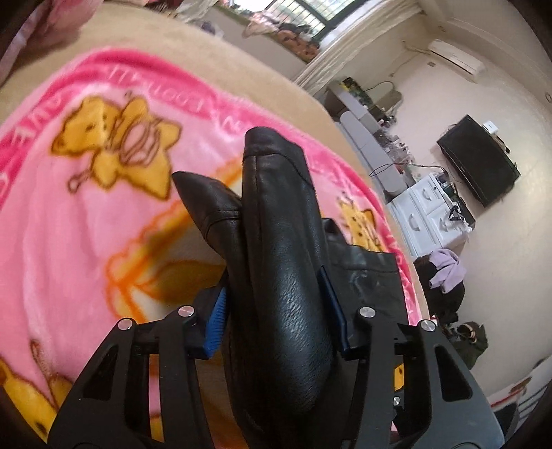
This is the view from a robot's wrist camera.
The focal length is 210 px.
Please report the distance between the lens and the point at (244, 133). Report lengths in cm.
43.2
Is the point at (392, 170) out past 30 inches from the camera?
Yes
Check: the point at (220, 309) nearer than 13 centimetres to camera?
Yes
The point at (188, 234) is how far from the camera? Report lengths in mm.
223
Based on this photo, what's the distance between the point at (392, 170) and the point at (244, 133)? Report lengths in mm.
1594
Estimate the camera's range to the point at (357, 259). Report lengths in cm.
33.2
